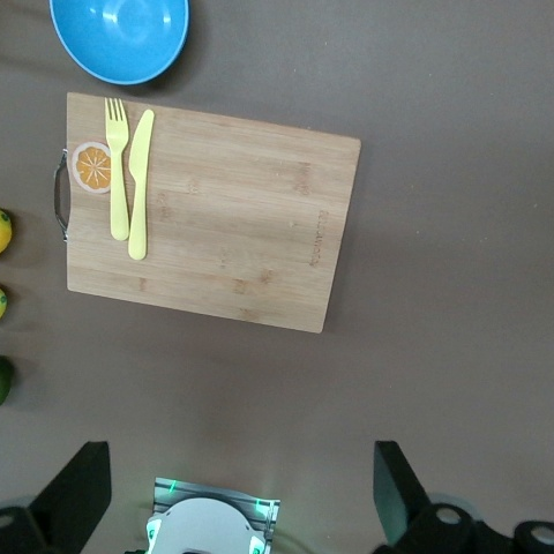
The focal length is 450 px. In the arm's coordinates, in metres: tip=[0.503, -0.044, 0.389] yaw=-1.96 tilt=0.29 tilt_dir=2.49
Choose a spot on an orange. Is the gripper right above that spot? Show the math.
Orange: at (91, 156)
Where the gripper would land: (287, 216)
Error right in the image ≈ -0.222 m
Error up in the image ≈ 0.071 m
Image right, in the arm's axes = (cos(yaw), sin(yaw)) = (cos(-1.96), sin(-1.96)) = (-0.379, -0.925)
Image up, in the arm's axes = (-sin(yaw), cos(yaw)) = (0.925, -0.379)
Move = error right · image right + error up · image up = -0.222 · (-0.379, -0.925) + 0.071 · (0.925, -0.379) = (0.150, 0.178) m
Target = tip + move = (0.503, -0.044) + (0.150, 0.178) = (0.653, 0.134) m
Length of the move = √(0.150² + 0.178²) = 0.233 m
Lined up (within 0.02 m)? 0.233 ≥ 0.02, so no
